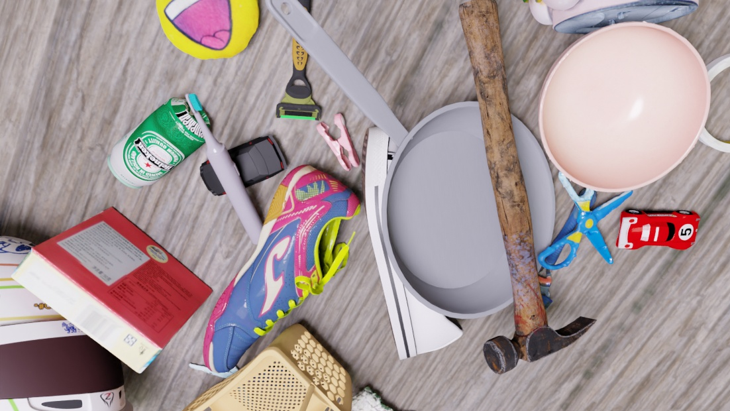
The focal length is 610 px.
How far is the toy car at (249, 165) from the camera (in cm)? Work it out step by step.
Endpoints: (204, 182), (281, 149)
True span ≈ 8.6 cm
Apparent span = √((281 − 204)² + (182 − 149)²) = 84 px
Depth = focal length × true span / apparent span = 610 × 8.6 / 84 = 62.5 cm
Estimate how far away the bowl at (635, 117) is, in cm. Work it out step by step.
Endpoints: (538, 108), (709, 107)
True span ≈ 15.7 cm
Apparent span = √((709 − 538)² + (108 − 107)²) = 171 px
Depth = focal length × true span / apparent span = 610 × 15.7 / 171 = 56.0 cm
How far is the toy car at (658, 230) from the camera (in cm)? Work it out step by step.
Endpoints: (619, 229), (697, 231)
True span ≈ 8.0 cm
Apparent span = √((697 − 619)² + (231 − 229)²) = 78 px
Depth = focal length × true span / apparent span = 610 × 8.0 / 78 = 62.6 cm
